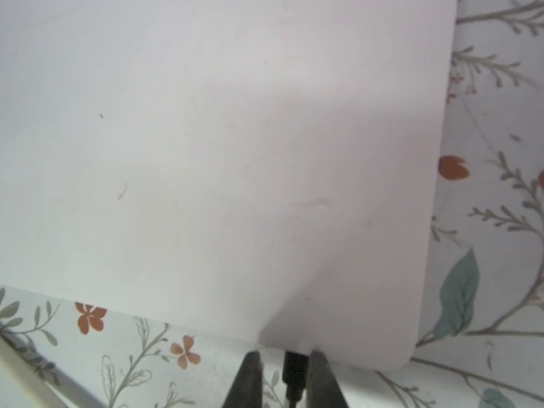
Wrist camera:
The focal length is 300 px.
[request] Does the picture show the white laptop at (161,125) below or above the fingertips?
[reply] above
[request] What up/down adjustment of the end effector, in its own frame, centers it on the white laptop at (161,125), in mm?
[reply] 65 up
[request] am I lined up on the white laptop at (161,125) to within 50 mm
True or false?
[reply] false
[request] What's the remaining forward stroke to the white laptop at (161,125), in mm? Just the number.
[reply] 36
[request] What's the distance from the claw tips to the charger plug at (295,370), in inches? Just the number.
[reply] 0.2
